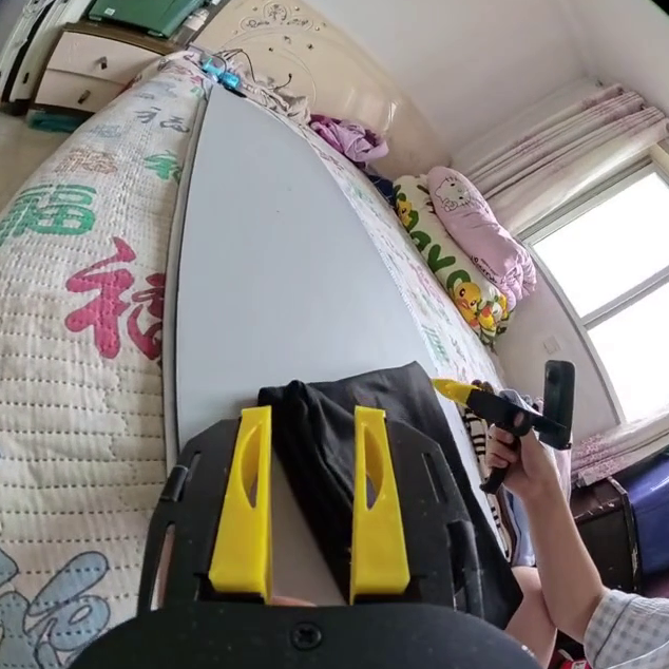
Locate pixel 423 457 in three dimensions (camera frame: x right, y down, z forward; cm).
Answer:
(3.0, 3.9, 8.8)

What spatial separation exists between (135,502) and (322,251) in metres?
0.44

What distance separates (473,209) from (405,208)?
40.9cm

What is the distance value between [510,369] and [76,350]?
2.16 m

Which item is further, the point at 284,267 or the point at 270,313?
the point at 284,267

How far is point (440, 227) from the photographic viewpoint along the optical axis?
1650mm

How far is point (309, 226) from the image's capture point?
520 millimetres

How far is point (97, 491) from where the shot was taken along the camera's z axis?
4.31 inches

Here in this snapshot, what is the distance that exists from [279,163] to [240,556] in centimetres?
77.3

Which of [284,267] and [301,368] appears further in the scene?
[284,267]

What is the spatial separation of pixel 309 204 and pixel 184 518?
63.7cm

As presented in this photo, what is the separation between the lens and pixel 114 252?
20.9cm

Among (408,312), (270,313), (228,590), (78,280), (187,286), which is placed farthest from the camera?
(408,312)

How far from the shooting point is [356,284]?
0.51 m

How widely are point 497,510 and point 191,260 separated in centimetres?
68.3

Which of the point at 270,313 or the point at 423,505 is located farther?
the point at 270,313

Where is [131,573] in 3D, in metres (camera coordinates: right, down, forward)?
(-0.103, 0.114, 0.092)

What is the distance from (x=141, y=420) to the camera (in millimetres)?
153

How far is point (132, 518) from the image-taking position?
0.370 feet

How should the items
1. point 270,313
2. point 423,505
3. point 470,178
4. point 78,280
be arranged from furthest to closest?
point 470,178, point 270,313, point 78,280, point 423,505

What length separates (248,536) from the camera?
0.06m

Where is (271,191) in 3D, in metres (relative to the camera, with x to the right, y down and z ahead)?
(-0.106, -0.259, 0.500)

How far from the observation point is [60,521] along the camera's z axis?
0.277 feet
